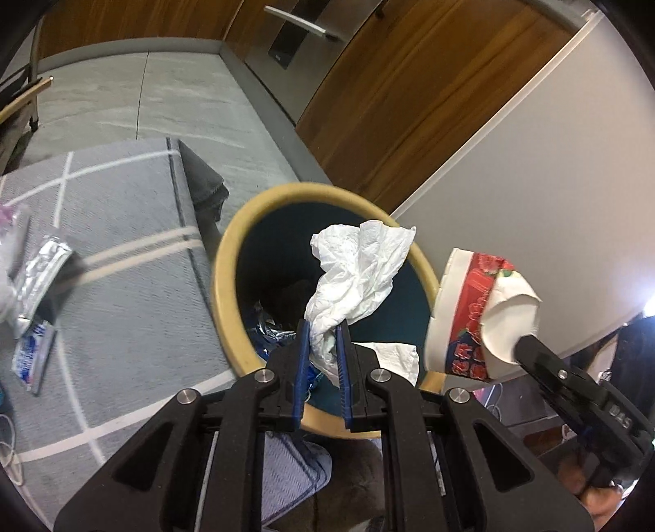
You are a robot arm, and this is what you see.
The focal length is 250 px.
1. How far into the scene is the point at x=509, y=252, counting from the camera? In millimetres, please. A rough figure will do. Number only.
232
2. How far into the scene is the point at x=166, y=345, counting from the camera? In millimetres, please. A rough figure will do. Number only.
148
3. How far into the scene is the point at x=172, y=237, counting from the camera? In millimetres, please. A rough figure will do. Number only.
189
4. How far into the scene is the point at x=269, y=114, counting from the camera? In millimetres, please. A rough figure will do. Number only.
739
